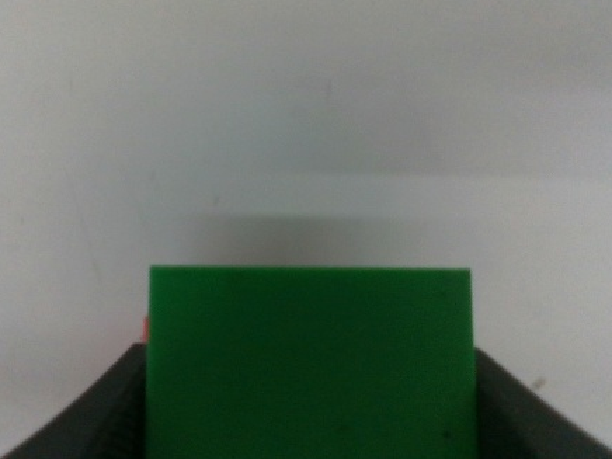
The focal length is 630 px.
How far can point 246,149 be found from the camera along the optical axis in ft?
0.885

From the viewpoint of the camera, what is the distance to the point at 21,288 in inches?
9.88

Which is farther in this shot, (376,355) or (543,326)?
(543,326)

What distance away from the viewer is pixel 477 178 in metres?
0.277

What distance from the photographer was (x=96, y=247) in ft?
0.839

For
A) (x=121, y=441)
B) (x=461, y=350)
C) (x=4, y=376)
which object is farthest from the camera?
(x=4, y=376)

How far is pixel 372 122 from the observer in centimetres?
27.9

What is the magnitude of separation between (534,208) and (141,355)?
211 millimetres

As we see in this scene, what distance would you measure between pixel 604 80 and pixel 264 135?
15.3 centimetres

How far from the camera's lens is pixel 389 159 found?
0.276 m

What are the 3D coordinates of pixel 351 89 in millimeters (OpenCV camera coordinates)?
(20, -62, 282)

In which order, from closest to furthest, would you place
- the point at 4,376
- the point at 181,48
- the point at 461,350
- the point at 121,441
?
1. the point at 121,441
2. the point at 461,350
3. the point at 4,376
4. the point at 181,48

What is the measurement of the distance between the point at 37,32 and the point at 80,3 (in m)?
0.023

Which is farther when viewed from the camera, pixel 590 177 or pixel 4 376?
pixel 590 177

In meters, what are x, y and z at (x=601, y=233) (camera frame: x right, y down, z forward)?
(0.124, 0.002, 0.277)

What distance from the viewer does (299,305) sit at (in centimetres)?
11.1

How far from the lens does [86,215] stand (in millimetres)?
257

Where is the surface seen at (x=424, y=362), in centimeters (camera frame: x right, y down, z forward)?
(2.0, 2.3, 11.0)

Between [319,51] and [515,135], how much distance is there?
3.66 inches

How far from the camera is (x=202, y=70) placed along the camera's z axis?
272 mm

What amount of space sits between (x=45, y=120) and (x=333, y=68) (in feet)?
0.412

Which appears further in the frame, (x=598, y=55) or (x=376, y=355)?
(x=598, y=55)

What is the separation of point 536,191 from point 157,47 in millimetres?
173
